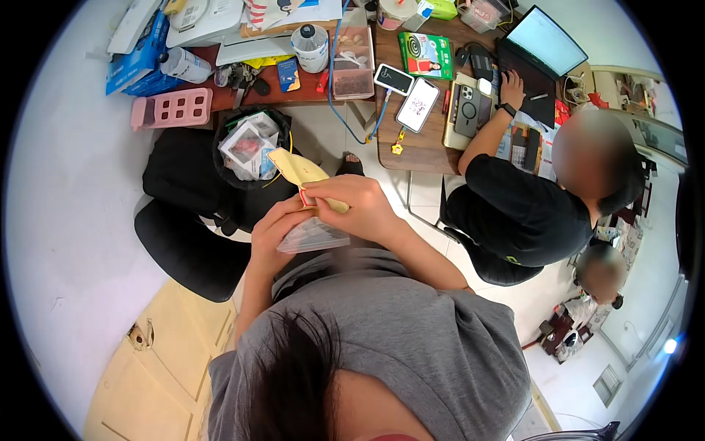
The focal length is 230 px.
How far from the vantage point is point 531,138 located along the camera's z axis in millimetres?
593

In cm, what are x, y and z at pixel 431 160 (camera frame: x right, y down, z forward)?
(24.6, -19.9, 61.8)

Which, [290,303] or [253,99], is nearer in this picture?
[290,303]

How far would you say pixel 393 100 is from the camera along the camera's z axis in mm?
534

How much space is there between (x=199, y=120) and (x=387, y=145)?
0.604 meters

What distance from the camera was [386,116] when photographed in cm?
55.7

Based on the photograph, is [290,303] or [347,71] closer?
[290,303]

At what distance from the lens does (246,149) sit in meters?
0.580

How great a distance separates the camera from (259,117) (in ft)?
1.658

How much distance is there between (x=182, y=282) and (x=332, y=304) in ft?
2.035

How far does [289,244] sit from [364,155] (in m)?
1.313

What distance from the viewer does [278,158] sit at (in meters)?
0.311

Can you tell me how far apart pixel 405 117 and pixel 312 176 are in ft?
1.197

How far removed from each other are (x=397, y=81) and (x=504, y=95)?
368 millimetres

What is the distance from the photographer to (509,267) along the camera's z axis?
2.608ft

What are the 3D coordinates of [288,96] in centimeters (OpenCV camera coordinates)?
(-17.5, -38.2, 56.0)

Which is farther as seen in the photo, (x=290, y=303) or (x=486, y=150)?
(x=486, y=150)

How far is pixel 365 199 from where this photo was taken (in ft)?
0.810

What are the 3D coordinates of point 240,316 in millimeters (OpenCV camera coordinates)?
(-192, 160, 346)

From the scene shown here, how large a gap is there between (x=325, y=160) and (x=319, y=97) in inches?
27.97

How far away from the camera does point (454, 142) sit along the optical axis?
59.2cm
